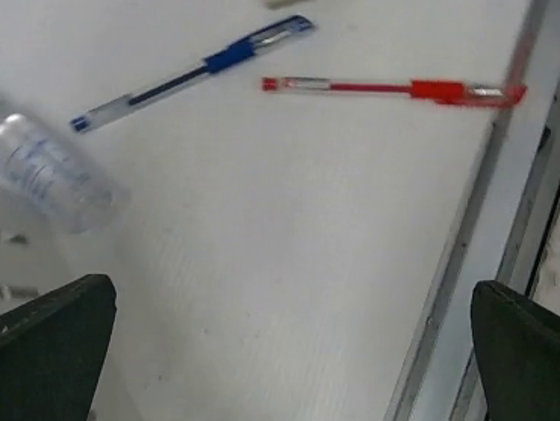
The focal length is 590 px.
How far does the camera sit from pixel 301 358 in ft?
1.040

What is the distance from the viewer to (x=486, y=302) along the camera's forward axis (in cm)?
13.5

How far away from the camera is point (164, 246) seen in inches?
13.10

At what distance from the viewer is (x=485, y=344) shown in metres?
0.134

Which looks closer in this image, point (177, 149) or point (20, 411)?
point (20, 411)

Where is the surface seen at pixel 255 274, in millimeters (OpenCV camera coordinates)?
(-13, 35, 326)

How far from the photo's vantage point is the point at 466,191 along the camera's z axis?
326 mm

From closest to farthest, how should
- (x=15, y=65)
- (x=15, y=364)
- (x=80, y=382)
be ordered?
1. (x=15, y=364)
2. (x=80, y=382)
3. (x=15, y=65)

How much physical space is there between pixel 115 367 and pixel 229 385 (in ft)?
0.205

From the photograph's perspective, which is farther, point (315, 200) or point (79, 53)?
point (79, 53)

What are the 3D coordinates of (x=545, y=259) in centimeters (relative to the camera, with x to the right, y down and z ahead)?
(14.6, 2.7, 31.6)

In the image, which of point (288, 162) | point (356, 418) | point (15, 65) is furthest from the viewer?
point (15, 65)

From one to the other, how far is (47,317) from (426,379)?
246mm

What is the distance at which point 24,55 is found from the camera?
35.8cm

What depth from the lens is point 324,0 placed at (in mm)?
349

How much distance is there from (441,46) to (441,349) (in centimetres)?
17.2

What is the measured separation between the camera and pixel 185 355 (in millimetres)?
322

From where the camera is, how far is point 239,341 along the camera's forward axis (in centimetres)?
32.1

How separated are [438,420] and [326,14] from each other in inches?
9.37

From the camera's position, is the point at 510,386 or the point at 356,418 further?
the point at 356,418

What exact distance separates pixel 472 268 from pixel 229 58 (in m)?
0.183

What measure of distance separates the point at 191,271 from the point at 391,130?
13.7 cm

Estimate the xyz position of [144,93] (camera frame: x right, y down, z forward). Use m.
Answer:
(-0.077, -0.067, 0.346)
